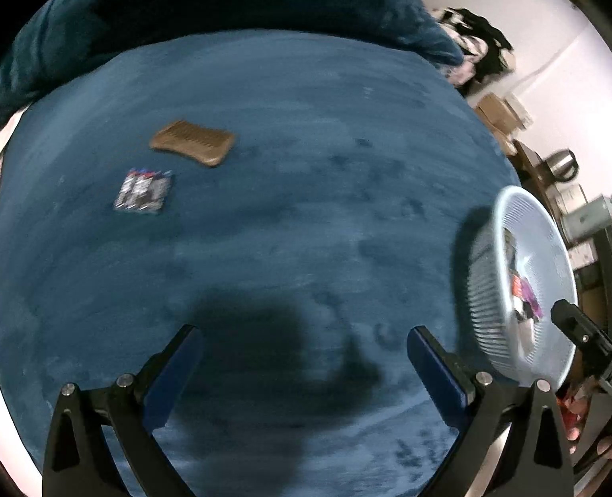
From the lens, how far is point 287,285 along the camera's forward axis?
0.20 m

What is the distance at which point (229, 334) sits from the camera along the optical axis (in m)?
0.17

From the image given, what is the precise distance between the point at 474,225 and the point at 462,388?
28.5 centimetres

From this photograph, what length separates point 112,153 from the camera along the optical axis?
204mm

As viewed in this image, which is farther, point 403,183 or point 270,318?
point 403,183

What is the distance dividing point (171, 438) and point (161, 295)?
11.9cm

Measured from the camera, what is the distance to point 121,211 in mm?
184

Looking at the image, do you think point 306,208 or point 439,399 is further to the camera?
point 306,208

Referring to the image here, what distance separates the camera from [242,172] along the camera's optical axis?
229mm

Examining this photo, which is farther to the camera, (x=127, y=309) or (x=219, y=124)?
(x=219, y=124)

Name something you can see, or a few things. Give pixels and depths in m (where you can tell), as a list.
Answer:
- small dark packet [145,191]: 0.190 m
- blue plush cover [308,172]: 0.243 m
- brown wooden comb [192,142]: 0.227 m
- pale blue mesh basket [491,271]

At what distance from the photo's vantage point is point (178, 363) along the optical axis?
0.262ft

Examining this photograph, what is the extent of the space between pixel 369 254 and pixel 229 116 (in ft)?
0.74

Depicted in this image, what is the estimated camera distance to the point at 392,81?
0.38 m

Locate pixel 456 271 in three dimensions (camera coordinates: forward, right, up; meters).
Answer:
(0.236, 0.168, -0.024)

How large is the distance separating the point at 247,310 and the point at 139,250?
10.9 centimetres

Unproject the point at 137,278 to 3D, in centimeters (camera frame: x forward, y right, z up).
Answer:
(16.8, -14.0, -2.4)

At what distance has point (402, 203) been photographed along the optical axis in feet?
0.83
